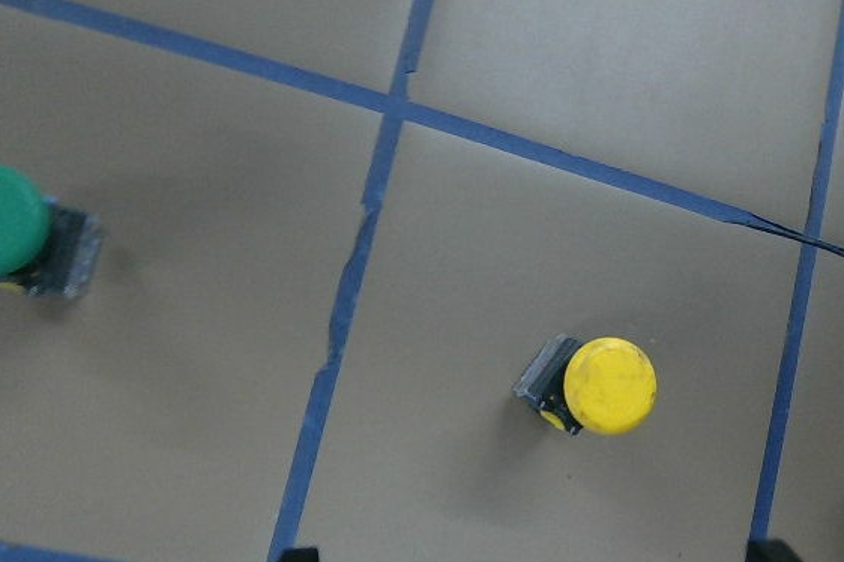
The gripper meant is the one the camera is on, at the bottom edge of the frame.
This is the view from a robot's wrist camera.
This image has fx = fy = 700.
Gripper pointing at the yellow button located at 611,379 with under 2 centimetres of offset from its axis?
(a) No
(b) Yes
(a) No
How far does the arm still need to advance before the fingertips are even with the yellow button located at 611,379?
(a) 6.0 centimetres
(b) 11.9 centimetres
(b) 11.9 centimetres
